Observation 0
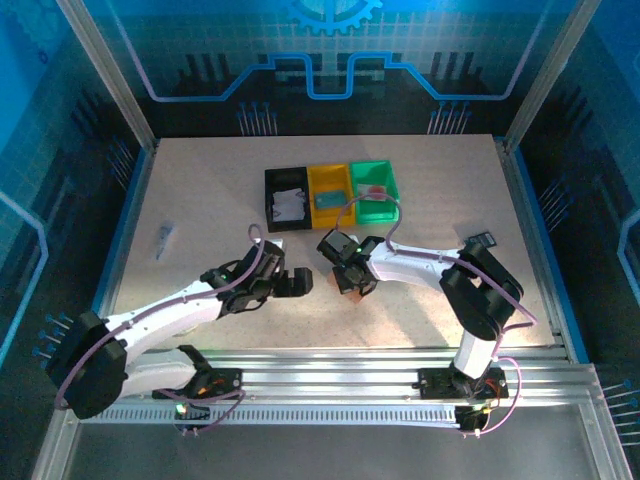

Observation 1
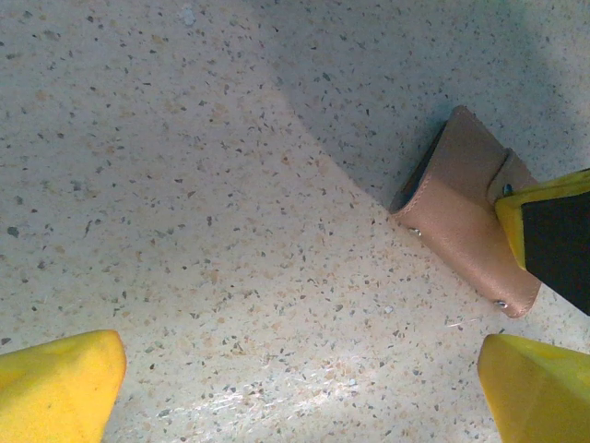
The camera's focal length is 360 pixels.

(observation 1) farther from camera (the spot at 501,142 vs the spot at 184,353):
The spot at 501,142
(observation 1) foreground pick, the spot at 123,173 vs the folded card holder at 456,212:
The spot at 123,173
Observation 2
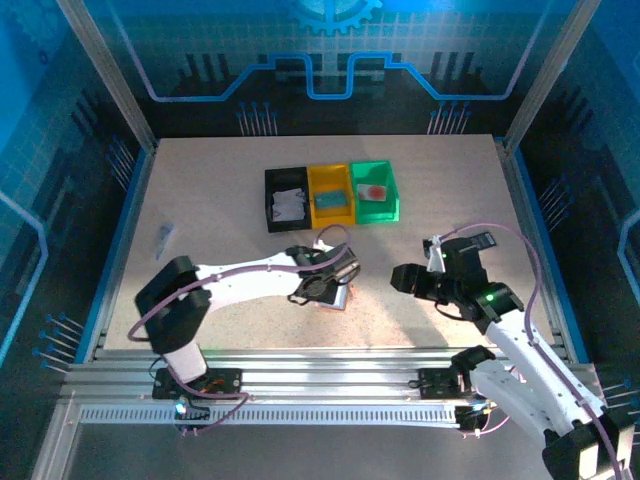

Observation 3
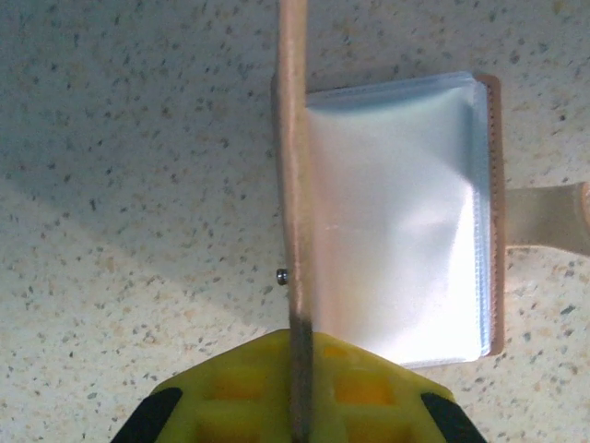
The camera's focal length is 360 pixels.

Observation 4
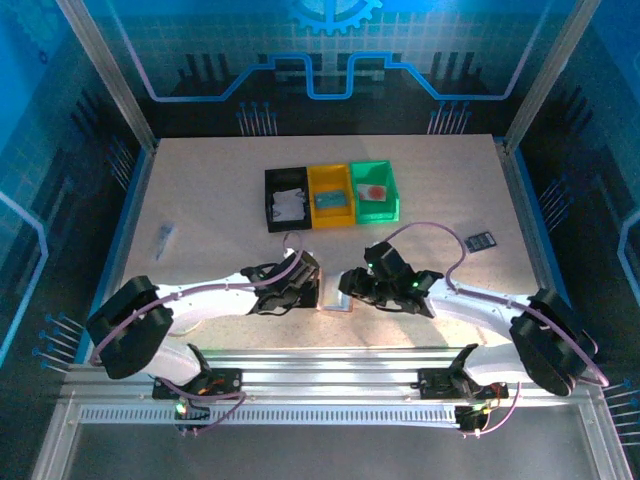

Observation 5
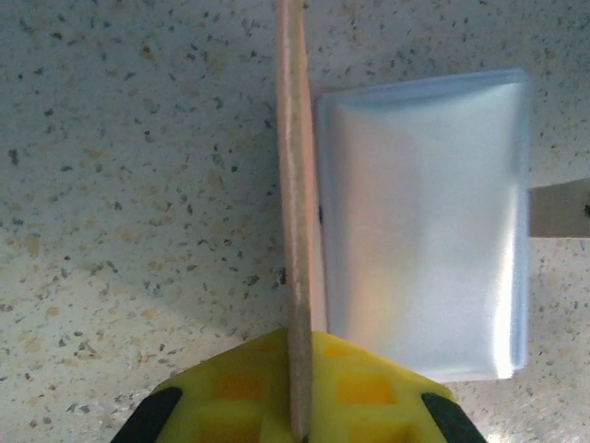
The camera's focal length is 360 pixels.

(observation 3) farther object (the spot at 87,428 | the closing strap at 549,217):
The spot at 87,428
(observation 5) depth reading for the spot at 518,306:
4.4 inches
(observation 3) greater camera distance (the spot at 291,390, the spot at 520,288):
The spot at 520,288
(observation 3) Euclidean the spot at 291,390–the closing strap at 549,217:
4.4 inches
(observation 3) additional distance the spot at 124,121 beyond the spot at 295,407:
3.1 inches
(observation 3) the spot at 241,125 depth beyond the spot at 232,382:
2.5 inches
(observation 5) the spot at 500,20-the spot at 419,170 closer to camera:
The spot at 419,170
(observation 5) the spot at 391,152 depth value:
4.2 inches
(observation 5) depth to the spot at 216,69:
4.5 inches
